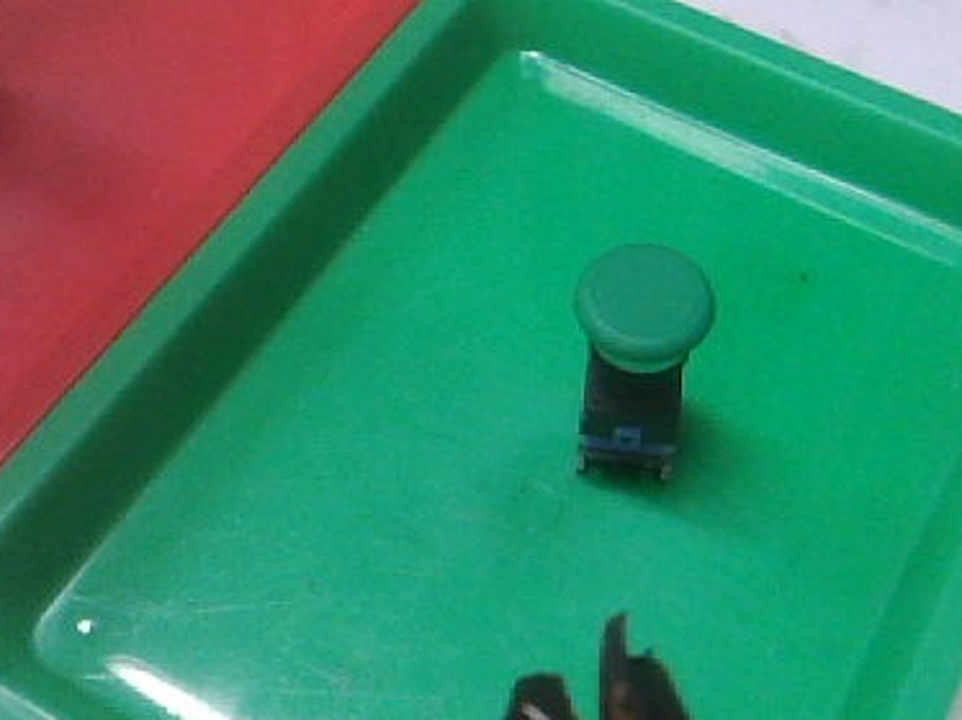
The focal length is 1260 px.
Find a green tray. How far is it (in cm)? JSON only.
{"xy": [250, 595], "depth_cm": 37.1}
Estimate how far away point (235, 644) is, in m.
0.36
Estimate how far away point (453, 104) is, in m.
0.47
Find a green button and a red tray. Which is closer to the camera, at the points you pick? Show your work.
Green button: pixel (644, 299), depth: about 33.9 cm
Red tray: pixel (163, 1), depth: about 49.1 cm
Compare the depths: 33.9 < 49.1
Closer to the camera: green button
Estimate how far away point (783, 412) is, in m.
0.41
